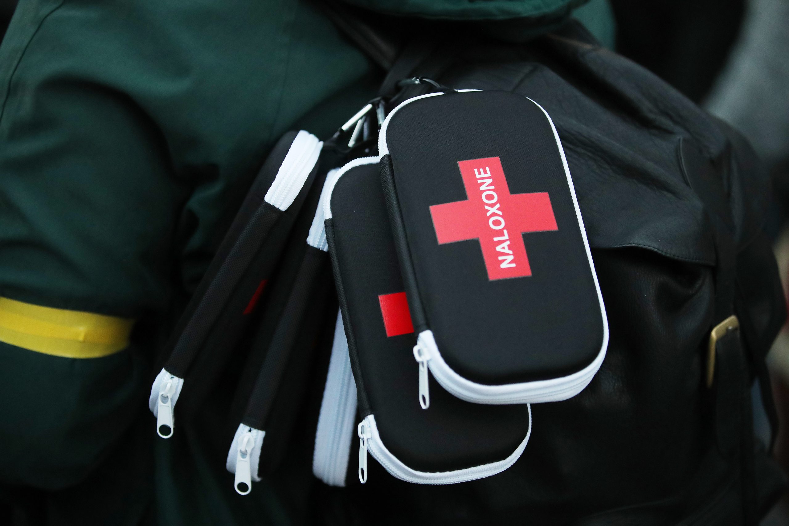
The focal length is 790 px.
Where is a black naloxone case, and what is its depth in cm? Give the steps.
Location: (492, 247)
Endpoints: (447, 93), (535, 401)
Size in pixels = sqrt((535 - 447)^2 + (401 - 93)^2) = 320 px
Physical size ≈ 16.6 cm
Depth = focal length * physical size / size in pixels = 790 * 16.6 / 320 = 41.0 cm
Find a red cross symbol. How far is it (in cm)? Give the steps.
Location: (493, 218)
Endpoints: (458, 163), (531, 274)
Size in pixels = sqrt((531 - 458)^2 + (274 - 163)^2) = 133 px
Physical size ≈ 6.9 cm
Depth = focal length * physical size / size in pixels = 790 * 6.9 / 133 = 41.0 cm
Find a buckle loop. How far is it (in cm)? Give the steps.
Location: (714, 341)
Endpoints: (707, 385), (732, 315)
Size in pixels = sqrt((732 - 707)^2 + (385 - 315)^2) = 74 px
Physical size ≈ 4.6 cm
Depth = focal length * physical size / size in pixels = 790 * 4.6 / 74 = 49.1 cm
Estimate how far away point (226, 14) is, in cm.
46.1
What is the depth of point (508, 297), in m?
0.40
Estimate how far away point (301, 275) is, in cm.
45.5
